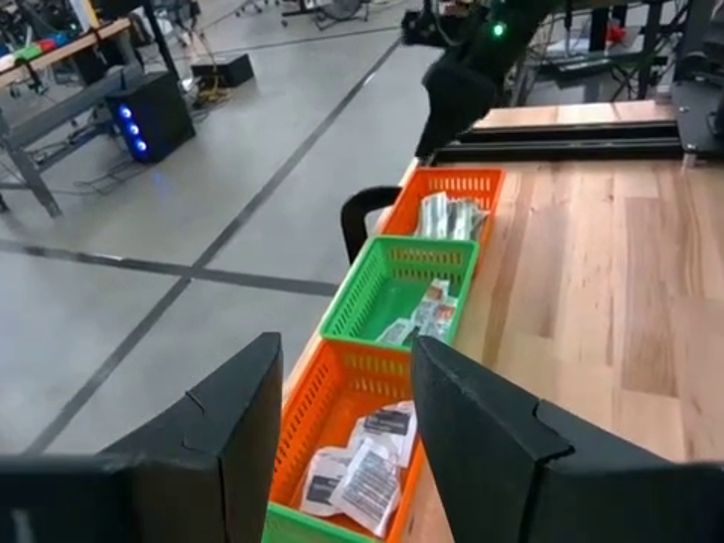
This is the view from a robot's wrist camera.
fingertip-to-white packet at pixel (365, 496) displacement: 3cm to the right / 21cm down / 18cm forward
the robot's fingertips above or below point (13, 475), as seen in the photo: Above
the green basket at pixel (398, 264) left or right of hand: Right
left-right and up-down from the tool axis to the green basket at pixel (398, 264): 8cm to the right / 11cm down
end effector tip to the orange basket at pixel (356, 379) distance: 34cm
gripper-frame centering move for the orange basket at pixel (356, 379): 3cm to the right / 18cm down
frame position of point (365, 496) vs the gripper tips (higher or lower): Lower
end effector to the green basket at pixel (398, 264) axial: 40cm
